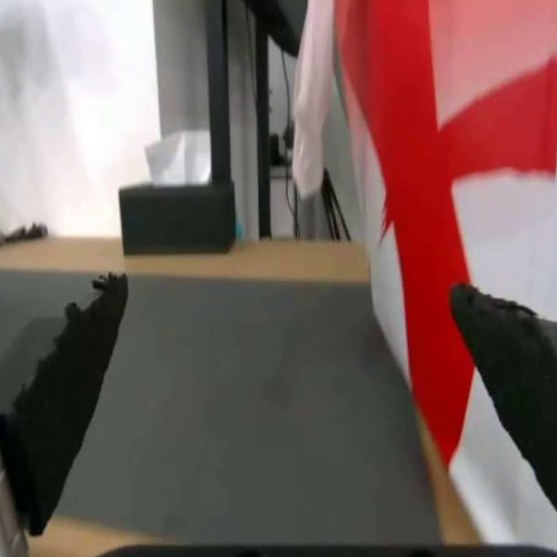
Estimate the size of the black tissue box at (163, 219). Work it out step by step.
True span ≈ 21.3 cm
Edge pixels: (121, 221), (235, 216)
Span in pixels = √((235 - 121)² + (221 - 216)²) = 114 px
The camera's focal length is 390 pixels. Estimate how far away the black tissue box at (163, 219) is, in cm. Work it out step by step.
Distance = focal length · true span / span in pixels = 390 · 21.3 / 114 = 72.9 cm
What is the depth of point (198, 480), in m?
0.24
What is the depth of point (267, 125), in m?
1.45
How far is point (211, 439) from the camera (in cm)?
27.1
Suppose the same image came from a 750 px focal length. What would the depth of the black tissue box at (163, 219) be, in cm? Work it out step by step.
Distance = focal length · true span / span in pixels = 750 · 21.3 / 114 = 140.1 cm
